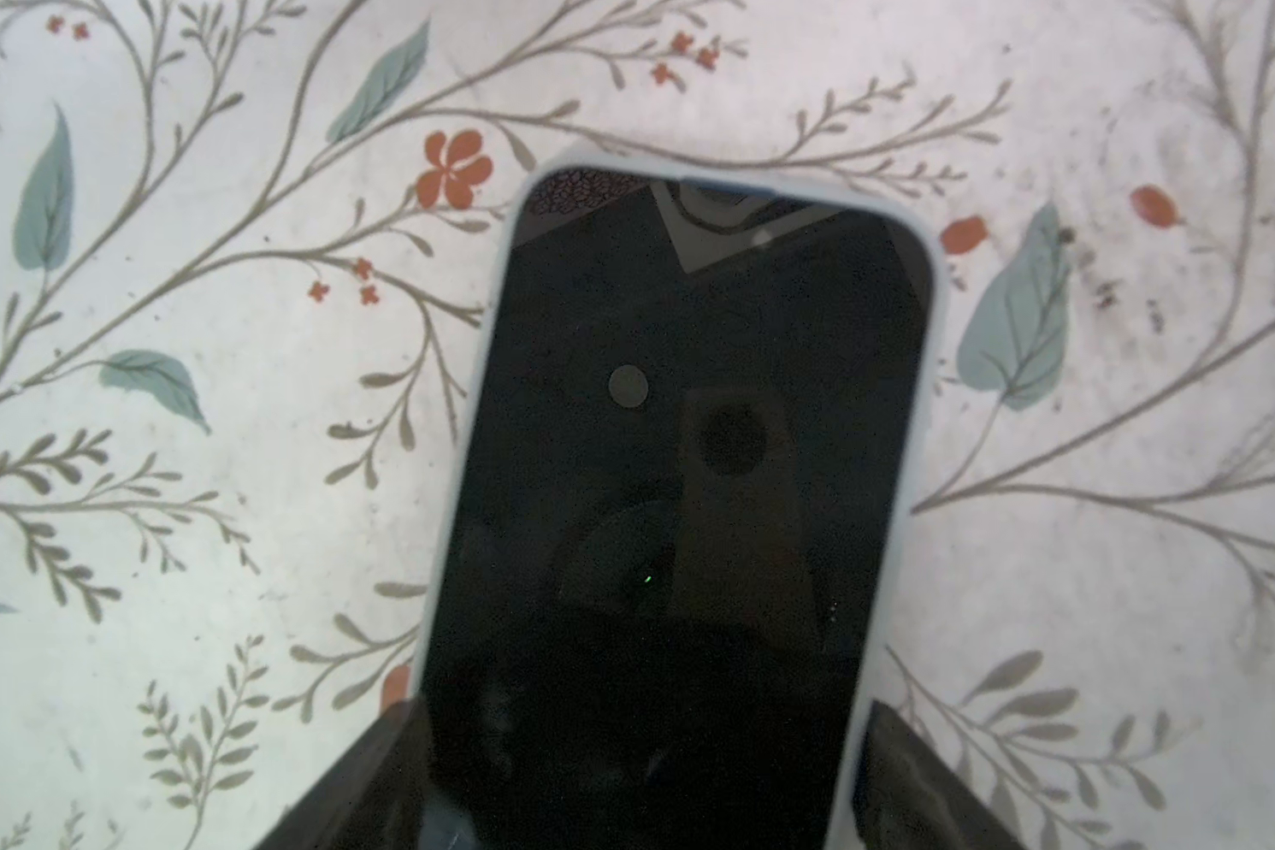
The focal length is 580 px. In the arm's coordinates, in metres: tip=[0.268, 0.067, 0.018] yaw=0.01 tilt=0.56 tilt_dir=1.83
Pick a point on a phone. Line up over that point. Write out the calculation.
Phone: at (661, 586)
Where the gripper would land: (638, 731)
Offset right in the image ≈ 0.003 m
Offset up in the image ≈ 0.022 m
Image right, in the arm's axes = (cos(yaw), sin(yaw)) = (cos(0.01), sin(0.01)) = (1.000, 0.010)
Image up, in the arm's axes = (-sin(yaw), cos(yaw)) = (-0.010, 1.000)
Move = offset right × image right + offset up × image up = 0.003 × (1.000, 0.010) + 0.022 × (-0.010, 1.000) = (0.003, 0.022) m
Goal = tip + move = (0.268, 0.067) + (0.003, 0.022) = (0.271, 0.089) m
Length of the move = √(0.003² + 0.022²) = 0.022 m
Lined up to begin with (within 0.02 m)? 0.022 ≥ 0.02, so no
